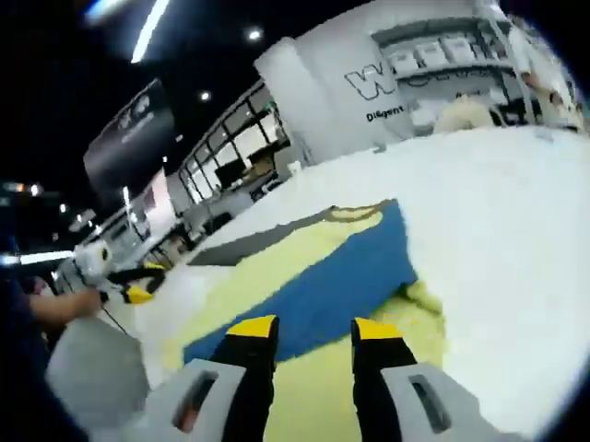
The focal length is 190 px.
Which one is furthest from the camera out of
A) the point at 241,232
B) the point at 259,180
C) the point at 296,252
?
the point at 259,180

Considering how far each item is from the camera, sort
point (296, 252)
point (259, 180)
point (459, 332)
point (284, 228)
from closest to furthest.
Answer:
point (459, 332)
point (296, 252)
point (284, 228)
point (259, 180)

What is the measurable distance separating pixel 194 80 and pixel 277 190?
3.00 metres

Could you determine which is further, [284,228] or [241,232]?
[241,232]

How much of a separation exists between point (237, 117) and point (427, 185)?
436.0cm

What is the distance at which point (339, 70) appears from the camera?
1934 mm

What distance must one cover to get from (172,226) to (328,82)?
103.59 inches

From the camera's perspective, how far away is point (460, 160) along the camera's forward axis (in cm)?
37.1

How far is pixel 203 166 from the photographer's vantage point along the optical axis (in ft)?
15.95

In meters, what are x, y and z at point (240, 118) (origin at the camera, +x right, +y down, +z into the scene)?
(-1.438, -2.432, 3.533)

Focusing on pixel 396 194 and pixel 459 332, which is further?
pixel 396 194

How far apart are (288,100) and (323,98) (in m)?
0.52

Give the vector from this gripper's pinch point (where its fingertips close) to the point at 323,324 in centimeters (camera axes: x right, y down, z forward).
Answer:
(0.5, 4.0, 5.2)

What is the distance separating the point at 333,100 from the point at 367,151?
6.256 feet

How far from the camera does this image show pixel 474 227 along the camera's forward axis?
0.623 feet

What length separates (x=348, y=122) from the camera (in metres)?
2.37

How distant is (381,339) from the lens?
77 millimetres

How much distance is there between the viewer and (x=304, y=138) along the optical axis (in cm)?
251.7

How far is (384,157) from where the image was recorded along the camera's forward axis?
672 mm

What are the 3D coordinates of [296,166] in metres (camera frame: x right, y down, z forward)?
(-0.055, -0.345, 1.004)

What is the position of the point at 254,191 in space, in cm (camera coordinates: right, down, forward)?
(-63.7, -48.7, 230.9)

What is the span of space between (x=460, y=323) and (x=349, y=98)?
109.80 inches

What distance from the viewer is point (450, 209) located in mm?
246

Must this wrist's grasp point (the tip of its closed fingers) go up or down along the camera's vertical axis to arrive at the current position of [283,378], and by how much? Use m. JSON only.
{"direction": "down", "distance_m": 0.080}

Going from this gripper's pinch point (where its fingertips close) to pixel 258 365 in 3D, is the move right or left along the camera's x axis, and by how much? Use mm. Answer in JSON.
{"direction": "left", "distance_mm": 30}

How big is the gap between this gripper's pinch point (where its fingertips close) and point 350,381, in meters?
0.07

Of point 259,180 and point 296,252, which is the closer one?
point 296,252
